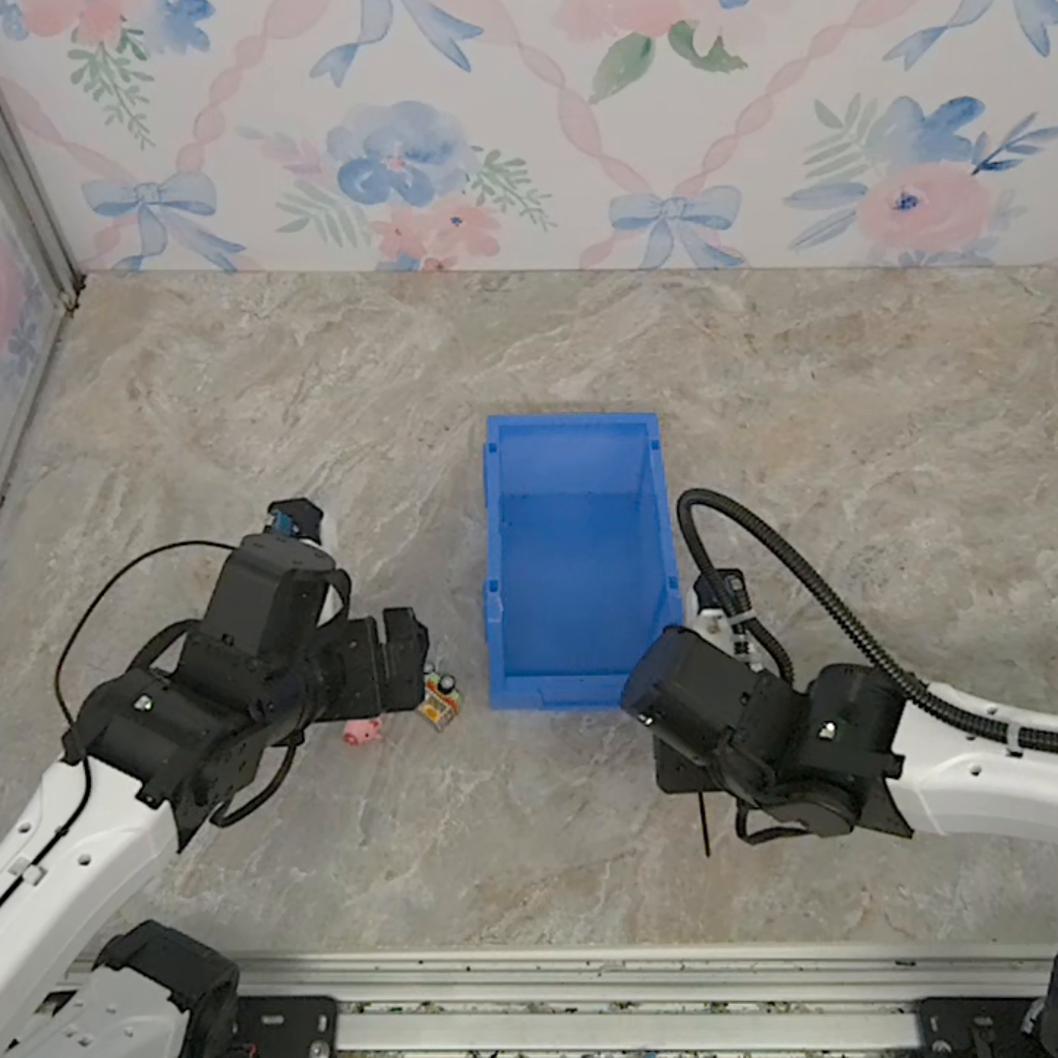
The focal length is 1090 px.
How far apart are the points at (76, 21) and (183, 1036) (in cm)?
84.1
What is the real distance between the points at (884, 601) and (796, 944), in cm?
30.3
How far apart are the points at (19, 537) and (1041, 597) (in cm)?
94.1
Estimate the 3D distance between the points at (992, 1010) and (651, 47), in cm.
83.7
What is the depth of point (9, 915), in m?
0.473
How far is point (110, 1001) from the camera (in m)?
0.625
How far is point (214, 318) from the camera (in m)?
1.192
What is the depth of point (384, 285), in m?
1.223
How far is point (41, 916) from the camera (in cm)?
47.7
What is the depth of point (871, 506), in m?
1.047
